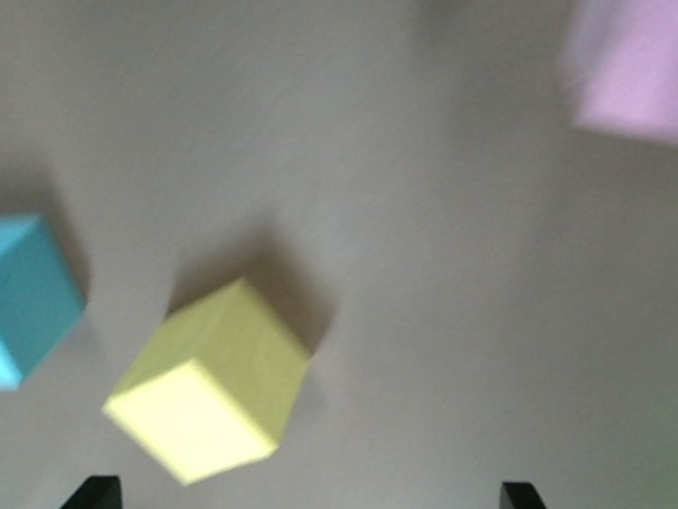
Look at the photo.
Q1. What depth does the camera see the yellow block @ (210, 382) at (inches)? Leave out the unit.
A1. 10.7

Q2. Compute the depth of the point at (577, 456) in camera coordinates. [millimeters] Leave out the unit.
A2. 339

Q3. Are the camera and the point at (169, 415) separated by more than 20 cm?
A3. Yes

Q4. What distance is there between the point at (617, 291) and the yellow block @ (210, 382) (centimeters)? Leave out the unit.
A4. 18.1

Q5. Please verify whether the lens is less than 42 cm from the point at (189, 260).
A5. Yes

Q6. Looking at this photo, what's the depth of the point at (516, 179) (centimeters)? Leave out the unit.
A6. 25.9

